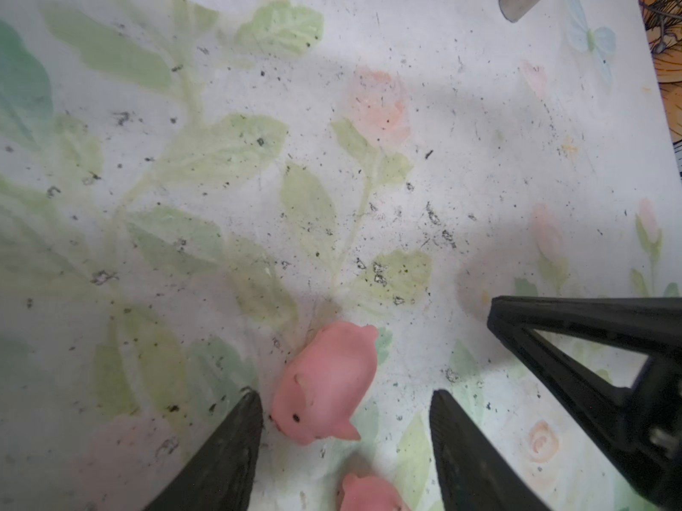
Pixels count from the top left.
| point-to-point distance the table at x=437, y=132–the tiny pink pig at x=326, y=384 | 15.7 centimeters |
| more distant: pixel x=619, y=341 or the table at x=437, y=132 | the table at x=437, y=132 |
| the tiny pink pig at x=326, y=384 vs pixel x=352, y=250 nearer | the tiny pink pig at x=326, y=384 |
